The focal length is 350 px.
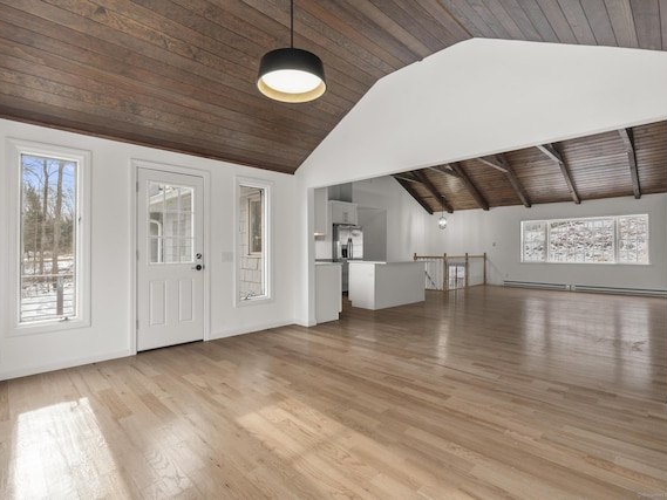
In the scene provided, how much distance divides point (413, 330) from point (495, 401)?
2.41 m

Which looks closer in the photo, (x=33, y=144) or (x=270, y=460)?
(x=270, y=460)

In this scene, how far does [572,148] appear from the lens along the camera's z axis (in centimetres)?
832

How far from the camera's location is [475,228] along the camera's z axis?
12269 mm

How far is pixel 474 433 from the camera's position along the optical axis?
2.33 meters

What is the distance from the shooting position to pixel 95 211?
12.1 feet

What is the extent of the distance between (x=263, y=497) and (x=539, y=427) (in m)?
1.89

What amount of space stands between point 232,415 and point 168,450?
1.75 ft

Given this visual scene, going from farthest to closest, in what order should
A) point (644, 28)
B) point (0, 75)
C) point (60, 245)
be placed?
1. point (60, 245)
2. point (0, 75)
3. point (644, 28)

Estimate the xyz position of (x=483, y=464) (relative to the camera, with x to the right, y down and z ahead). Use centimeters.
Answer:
(84, 121, 200)

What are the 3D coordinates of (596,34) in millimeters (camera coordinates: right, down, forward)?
(1976, -1628, 2697)

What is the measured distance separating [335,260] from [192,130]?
17.1 feet

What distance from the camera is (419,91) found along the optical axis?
417cm

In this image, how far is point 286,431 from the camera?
7.64ft

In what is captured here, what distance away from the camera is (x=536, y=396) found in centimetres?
295

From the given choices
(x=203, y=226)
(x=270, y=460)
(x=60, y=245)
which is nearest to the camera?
(x=270, y=460)

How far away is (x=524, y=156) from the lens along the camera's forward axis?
9.17m

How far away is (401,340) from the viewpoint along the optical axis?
4.72 metres

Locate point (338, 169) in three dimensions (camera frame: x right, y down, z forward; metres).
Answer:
(0.06, -1.16, 5.01)

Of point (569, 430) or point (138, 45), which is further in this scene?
point (138, 45)

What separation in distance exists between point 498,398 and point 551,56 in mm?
3015

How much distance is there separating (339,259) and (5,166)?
6.52 metres

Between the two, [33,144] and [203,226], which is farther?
[203,226]
